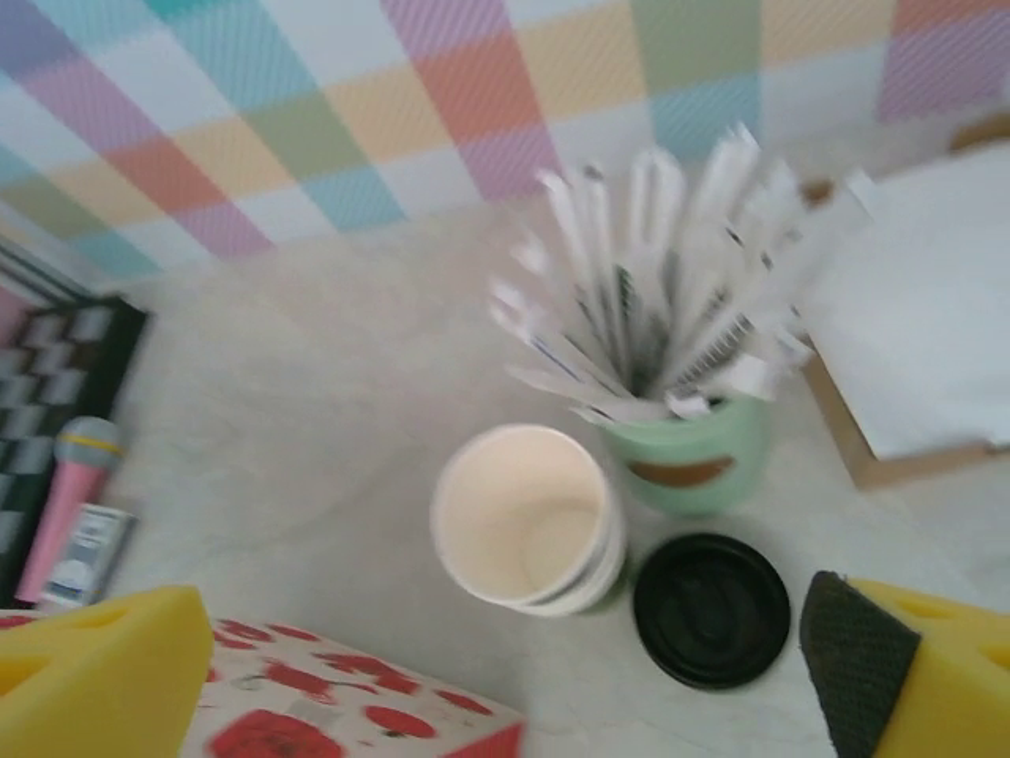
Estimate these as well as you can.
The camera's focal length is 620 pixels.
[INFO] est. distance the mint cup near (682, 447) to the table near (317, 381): 39.3 centimeters
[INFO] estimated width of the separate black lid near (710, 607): 8.9 centimeters
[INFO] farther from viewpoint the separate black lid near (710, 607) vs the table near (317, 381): the table
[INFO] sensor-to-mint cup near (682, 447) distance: 31.6 centimeters
